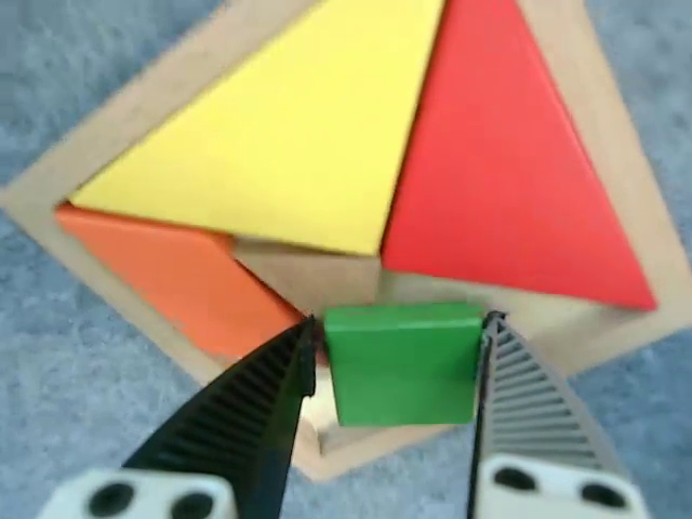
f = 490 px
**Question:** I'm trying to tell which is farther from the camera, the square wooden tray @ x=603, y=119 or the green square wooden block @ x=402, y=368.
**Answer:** The green square wooden block.

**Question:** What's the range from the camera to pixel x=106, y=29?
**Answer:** 9.8 cm.

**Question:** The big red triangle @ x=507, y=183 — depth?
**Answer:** 10.3 cm.

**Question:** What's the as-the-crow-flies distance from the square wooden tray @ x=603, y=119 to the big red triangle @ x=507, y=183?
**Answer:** 2.1 cm.

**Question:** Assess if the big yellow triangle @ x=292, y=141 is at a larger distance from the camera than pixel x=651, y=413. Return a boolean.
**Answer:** False

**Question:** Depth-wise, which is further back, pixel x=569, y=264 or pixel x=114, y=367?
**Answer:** Pixel x=114, y=367.

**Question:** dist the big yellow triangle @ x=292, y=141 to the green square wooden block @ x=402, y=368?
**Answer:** 5.9 cm.

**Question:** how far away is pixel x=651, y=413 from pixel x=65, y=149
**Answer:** 17.4 cm.

